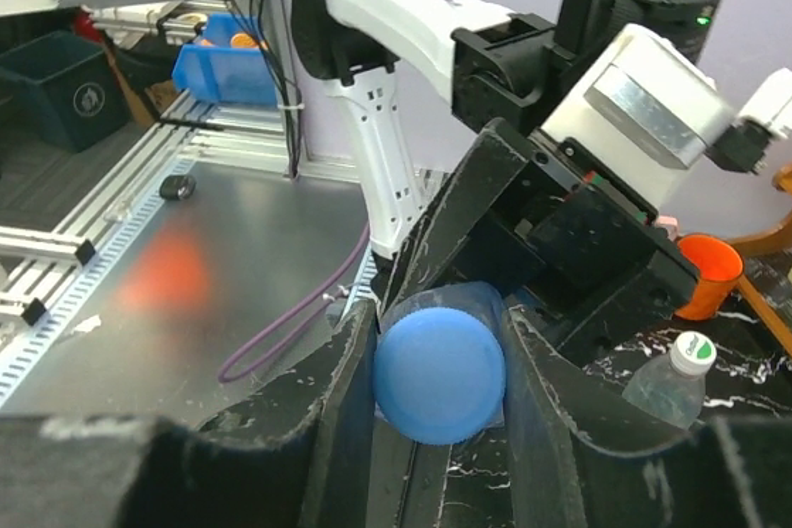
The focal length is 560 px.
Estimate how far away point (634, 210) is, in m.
0.219
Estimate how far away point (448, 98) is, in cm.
36.9
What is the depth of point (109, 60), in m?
2.143
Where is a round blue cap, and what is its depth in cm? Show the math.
Pixel: (439, 360)
Edges: (439, 307), (439, 443)
Apparent size = 443 − 307 = 136 px
Real size ≈ 3.0 cm
Depth = focal length × real size ÷ apparent size = 560 × 3.0 ÷ 136 = 12.4 cm
